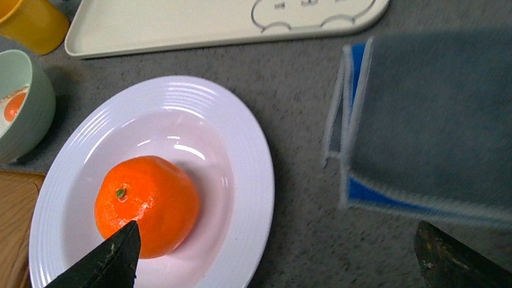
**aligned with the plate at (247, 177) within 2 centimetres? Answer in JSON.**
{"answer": false}

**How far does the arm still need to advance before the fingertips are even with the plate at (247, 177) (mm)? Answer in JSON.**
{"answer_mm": 118}

